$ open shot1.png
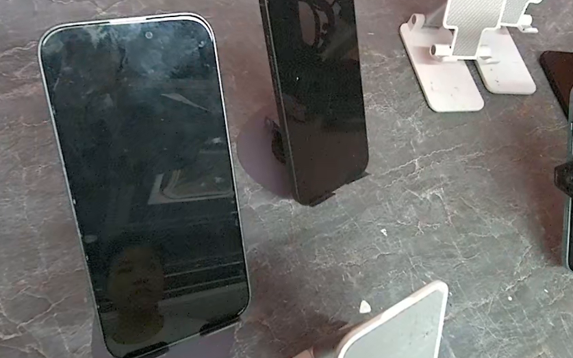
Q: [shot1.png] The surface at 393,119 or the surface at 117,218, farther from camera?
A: The surface at 393,119.
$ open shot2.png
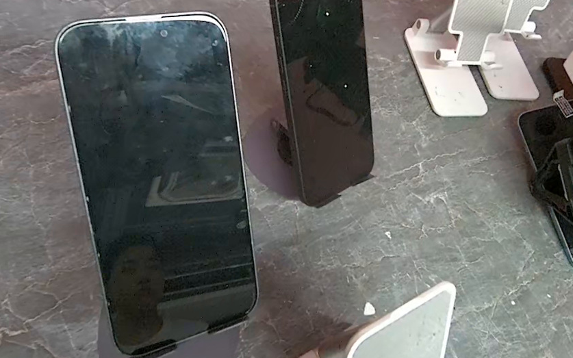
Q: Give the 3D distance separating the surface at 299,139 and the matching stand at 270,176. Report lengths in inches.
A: 2.8 inches.
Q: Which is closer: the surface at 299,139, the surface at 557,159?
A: The surface at 299,139.
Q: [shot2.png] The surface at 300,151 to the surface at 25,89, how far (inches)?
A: 8.3 inches.
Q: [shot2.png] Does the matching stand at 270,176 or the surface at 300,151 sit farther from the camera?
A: The matching stand at 270,176.
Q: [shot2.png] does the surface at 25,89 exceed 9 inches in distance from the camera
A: Yes.
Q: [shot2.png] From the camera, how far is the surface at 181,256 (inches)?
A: 9.2 inches.
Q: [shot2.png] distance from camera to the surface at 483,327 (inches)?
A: 13.8 inches.
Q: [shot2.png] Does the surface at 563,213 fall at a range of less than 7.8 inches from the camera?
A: No.
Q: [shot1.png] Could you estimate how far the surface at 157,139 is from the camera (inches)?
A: 8.5 inches.
